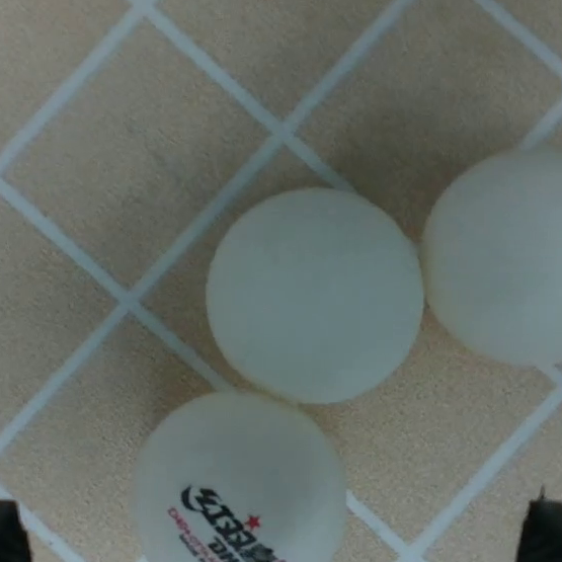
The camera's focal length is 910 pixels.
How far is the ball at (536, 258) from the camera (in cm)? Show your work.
True span: about 3.7 cm
Edge pixels: (521, 150), (552, 363)
Span in pixels = sqrt((552 - 521)^2 + (363 - 150)^2) = 215 px
Distance = focal length * true span / span in pixels = 910 * 3.7 / 215 = 15.7 cm
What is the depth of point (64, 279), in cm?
18.8
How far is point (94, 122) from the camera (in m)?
0.189
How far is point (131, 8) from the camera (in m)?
0.190
